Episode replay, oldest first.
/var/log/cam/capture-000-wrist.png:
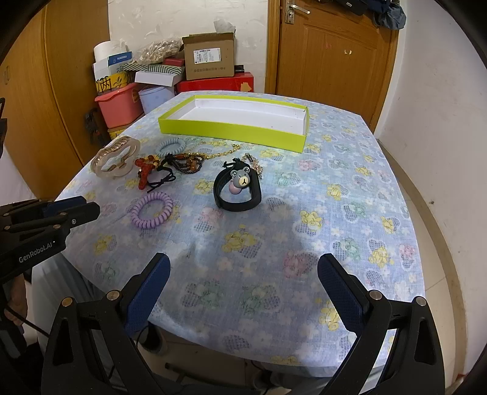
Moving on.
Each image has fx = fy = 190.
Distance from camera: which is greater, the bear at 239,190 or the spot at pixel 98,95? The spot at pixel 98,95 is further.
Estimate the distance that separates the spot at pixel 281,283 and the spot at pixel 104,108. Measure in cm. That's roughly 107.9 cm.
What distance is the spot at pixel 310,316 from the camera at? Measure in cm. The camera is 13.3 cm from the spot at pixel 310,316.
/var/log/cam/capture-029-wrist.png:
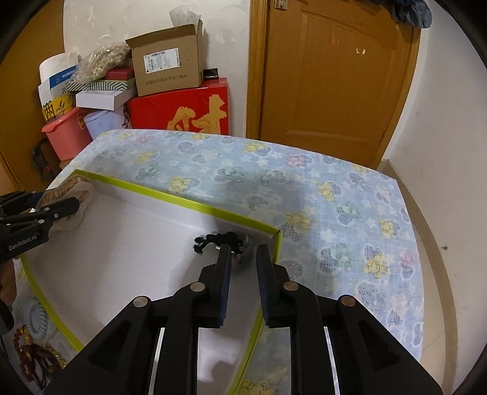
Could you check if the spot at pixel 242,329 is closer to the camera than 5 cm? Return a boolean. false
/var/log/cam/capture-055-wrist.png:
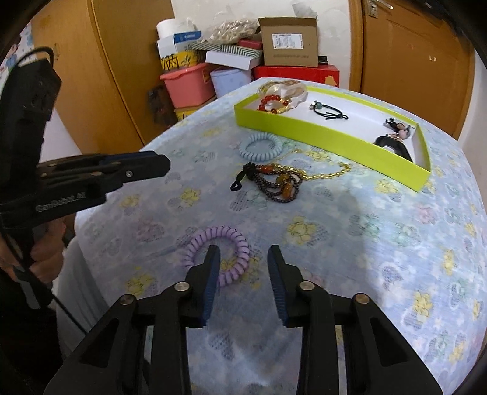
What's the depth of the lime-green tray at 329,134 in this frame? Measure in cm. Looks like 18.9 cm.
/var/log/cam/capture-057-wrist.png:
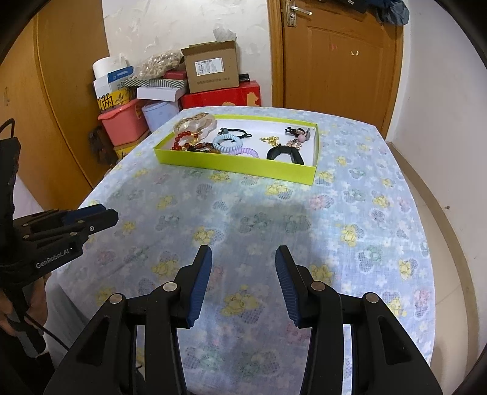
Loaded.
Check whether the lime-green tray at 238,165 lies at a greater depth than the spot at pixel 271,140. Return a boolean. false
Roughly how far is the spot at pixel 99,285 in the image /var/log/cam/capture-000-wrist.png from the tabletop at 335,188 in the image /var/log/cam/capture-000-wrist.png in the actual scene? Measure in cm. That's roughly 30.9 cm.
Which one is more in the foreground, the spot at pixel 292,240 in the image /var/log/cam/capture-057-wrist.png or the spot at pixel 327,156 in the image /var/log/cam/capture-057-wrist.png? The spot at pixel 292,240 in the image /var/log/cam/capture-057-wrist.png is closer to the camera.
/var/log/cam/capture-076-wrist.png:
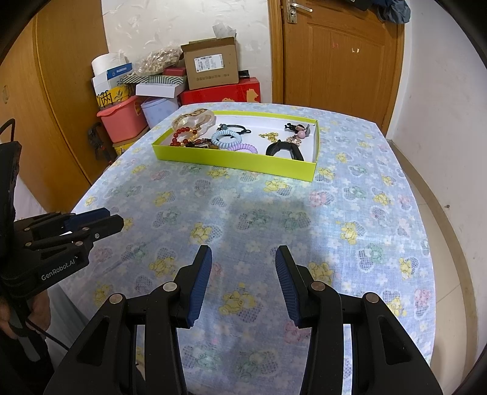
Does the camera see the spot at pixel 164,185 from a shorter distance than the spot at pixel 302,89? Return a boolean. true
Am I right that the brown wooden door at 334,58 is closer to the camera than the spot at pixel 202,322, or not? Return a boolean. false
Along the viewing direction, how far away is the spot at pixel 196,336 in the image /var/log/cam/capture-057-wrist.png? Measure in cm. Close to 13.6 cm.
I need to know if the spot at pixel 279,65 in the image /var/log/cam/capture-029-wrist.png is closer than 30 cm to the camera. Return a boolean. false
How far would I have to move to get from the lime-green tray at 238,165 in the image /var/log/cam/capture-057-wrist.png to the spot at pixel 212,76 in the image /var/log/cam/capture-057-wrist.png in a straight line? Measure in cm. I'd say 73.7 cm.
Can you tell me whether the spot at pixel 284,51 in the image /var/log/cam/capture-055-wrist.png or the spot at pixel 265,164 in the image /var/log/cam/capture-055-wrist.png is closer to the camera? Should be the spot at pixel 265,164 in the image /var/log/cam/capture-055-wrist.png.
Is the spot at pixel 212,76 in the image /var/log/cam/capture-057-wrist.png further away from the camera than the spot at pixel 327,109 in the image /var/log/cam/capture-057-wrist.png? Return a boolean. false
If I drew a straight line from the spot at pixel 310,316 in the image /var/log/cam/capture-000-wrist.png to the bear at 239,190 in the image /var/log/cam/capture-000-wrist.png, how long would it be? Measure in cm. Straight line: 15.9 cm.
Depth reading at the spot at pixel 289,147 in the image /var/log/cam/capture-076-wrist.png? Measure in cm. Its depth is about 29.0 cm.
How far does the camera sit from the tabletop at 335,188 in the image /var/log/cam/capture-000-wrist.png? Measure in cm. 23.3 cm, roughly.
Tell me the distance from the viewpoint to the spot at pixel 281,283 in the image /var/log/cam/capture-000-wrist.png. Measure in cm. Estimated at 15.6 cm.
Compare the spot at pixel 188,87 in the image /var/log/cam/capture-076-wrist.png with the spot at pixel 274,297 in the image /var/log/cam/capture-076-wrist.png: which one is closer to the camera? It's the spot at pixel 274,297 in the image /var/log/cam/capture-076-wrist.png.
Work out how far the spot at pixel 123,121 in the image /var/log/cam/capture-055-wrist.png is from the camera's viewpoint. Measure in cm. Roughly 64.7 cm from the viewpoint.
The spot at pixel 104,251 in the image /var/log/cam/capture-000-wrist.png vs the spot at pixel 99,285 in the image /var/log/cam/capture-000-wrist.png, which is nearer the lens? The spot at pixel 99,285 in the image /var/log/cam/capture-000-wrist.png is nearer the lens.
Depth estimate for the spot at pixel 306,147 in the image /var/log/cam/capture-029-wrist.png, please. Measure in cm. 94.2 cm from the camera.
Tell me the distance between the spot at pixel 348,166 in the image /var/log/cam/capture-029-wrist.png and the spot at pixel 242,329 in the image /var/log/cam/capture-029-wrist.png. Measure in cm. It's about 24.8 cm.
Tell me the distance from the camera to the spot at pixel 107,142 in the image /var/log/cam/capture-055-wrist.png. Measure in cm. It's 65.5 cm away.
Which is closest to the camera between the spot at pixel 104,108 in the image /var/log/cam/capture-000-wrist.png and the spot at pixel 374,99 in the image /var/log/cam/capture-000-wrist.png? That would be the spot at pixel 104,108 in the image /var/log/cam/capture-000-wrist.png.
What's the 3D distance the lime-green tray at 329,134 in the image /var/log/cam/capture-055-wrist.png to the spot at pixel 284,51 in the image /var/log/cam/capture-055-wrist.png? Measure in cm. approx 73.1 cm
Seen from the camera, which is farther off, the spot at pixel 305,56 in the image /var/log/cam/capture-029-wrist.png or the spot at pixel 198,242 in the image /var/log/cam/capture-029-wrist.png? the spot at pixel 305,56 in the image /var/log/cam/capture-029-wrist.png
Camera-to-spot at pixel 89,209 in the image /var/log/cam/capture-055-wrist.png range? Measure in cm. Maybe 21.1 cm.
